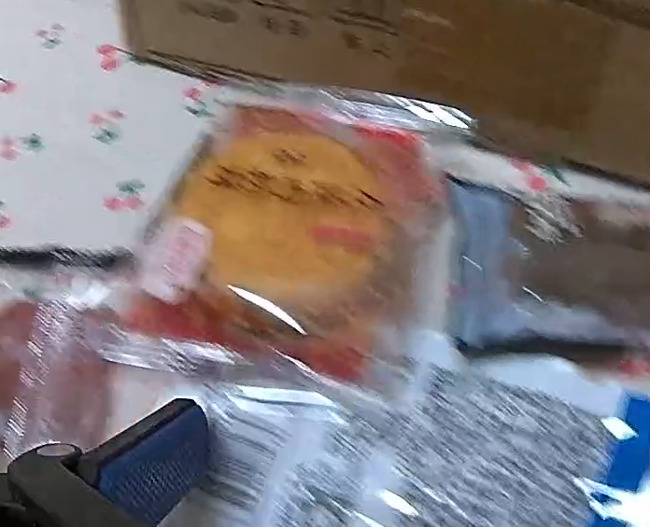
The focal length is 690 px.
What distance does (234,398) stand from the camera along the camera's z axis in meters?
0.161

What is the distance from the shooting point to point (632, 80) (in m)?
0.163

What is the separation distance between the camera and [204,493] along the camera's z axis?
0.148 m

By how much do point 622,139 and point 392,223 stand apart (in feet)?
0.243

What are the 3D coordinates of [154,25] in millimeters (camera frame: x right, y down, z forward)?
(-57, -76, 211)

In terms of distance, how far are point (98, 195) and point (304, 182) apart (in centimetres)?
6.8

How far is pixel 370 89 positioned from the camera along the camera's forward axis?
0.202m

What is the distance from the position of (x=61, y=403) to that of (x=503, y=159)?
0.466 ft

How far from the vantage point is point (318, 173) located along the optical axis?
173 millimetres

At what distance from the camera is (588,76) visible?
0.551 ft

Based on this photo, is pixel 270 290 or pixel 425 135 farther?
pixel 425 135

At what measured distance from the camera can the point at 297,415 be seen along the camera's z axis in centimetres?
15.7

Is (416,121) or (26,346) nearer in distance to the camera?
(26,346)

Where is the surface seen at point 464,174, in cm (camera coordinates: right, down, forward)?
(4.1, -2.6, 20.0)

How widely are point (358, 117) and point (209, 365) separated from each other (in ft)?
0.256

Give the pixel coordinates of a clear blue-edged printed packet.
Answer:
(460, 479)

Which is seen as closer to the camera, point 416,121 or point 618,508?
point 618,508

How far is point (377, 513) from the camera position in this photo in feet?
0.467
